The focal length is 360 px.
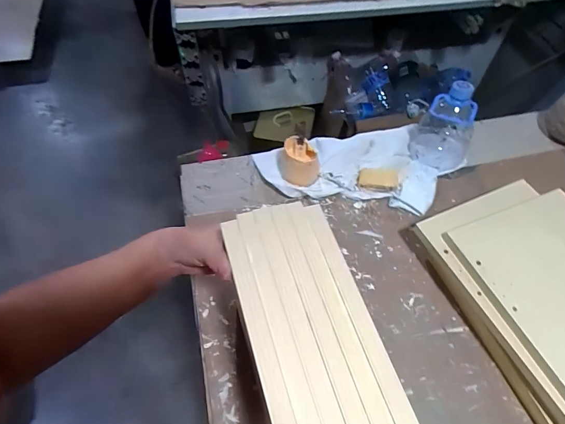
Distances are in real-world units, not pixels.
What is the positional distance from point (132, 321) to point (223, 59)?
3.433 ft

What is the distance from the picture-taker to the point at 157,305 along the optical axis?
136.6 centimetres

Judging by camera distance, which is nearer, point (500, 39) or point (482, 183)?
point (482, 183)

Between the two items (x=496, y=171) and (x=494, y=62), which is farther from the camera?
(x=494, y=62)

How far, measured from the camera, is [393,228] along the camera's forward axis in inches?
21.48

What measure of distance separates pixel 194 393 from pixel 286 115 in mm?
1206

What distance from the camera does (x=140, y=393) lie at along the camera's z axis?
126.1cm

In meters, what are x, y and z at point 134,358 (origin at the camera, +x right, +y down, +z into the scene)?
(-0.552, 0.552, 1.312)

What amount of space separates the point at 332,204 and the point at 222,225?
302 millimetres

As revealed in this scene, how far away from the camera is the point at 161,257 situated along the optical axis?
337 millimetres

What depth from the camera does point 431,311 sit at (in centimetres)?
46.7

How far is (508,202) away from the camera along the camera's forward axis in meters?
0.496

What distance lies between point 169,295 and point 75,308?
3.558 ft

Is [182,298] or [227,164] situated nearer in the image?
[227,164]

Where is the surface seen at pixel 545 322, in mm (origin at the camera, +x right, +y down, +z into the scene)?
(304, 128, 395)

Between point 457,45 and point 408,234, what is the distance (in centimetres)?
149.5

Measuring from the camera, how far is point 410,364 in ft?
1.404

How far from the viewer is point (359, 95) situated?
1369mm

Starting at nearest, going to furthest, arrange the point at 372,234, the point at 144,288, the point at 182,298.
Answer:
1. the point at 144,288
2. the point at 372,234
3. the point at 182,298

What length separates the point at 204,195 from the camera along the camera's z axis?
0.587 metres

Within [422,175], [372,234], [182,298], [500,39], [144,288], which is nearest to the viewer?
[144,288]

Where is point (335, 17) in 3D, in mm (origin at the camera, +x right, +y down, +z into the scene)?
(147, -532, 1018)

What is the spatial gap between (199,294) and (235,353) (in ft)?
0.308
